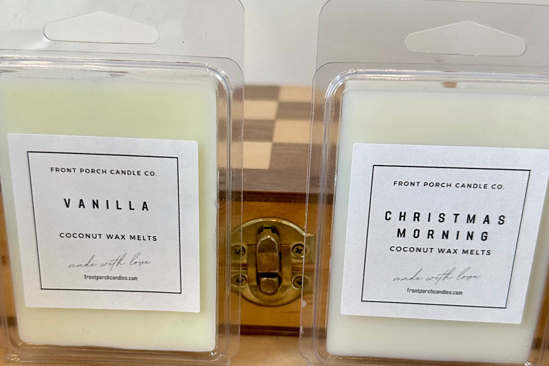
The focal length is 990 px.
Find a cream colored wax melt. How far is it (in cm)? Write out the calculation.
Pixel: (420, 271)
Edge pixels: (409, 358), (483, 84)
Apparent size = √((483 - 409)² + (358 - 84)²) = 284 px
Actual size ≈ 8.0 cm
Depth = focal length × actual size / apparent size = 990 × 8.0 / 284 = 27.9 cm
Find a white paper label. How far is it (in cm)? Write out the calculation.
Pixel: (441, 230)
Edge pixels: (345, 262), (543, 198)
Apparent size = √((543 - 345)² + (262 - 198)²) = 208 px
Actual size ≈ 5.9 cm
Depth = focal length × actual size / apparent size = 990 × 5.9 / 208 = 28.1 cm
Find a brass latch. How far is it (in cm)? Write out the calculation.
Pixel: (271, 261)
Edge pixels: (268, 305), (274, 218)
Apparent size = √((274 - 268)² + (305 - 218)²) = 87 px
Actual size ≈ 2.7 cm
Depth = focal length × actual size / apparent size = 990 × 2.7 / 87 = 30.7 cm
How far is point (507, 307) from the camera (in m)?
0.287
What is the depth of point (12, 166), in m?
0.276
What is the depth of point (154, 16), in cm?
27.1
